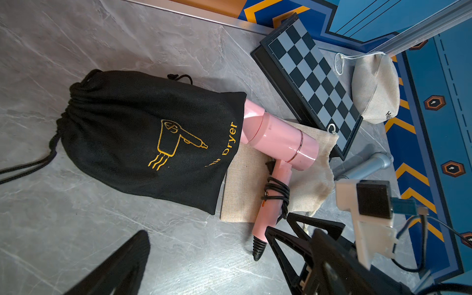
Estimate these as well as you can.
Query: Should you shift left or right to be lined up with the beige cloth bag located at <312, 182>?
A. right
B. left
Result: A.
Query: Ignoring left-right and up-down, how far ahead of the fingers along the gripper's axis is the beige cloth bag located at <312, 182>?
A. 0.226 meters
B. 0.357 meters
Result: A.
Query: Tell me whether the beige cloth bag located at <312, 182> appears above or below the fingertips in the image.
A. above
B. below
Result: A.
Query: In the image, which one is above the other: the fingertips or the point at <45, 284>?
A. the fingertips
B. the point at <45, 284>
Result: A.
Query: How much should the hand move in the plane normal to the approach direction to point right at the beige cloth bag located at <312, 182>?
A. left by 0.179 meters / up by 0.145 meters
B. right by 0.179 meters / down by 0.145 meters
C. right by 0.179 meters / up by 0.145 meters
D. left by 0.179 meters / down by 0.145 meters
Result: B.
